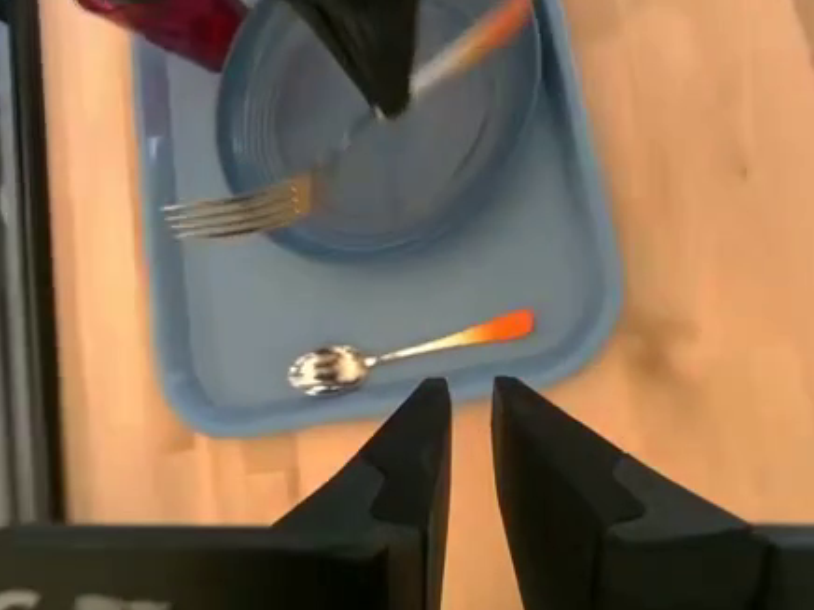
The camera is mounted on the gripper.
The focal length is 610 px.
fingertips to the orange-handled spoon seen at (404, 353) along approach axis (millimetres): 276
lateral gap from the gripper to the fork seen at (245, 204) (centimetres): 13.5 left
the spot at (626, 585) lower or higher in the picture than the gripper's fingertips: lower
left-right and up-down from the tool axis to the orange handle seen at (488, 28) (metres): 0.042 right / 0.089 up
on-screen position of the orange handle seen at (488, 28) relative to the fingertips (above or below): above
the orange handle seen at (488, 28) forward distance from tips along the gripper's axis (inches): 13.6
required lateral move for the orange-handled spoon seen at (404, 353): left
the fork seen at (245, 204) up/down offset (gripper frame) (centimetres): 3.2 down
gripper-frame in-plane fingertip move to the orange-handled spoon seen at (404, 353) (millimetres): 14 left / 117 down
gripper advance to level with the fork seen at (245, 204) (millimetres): 358
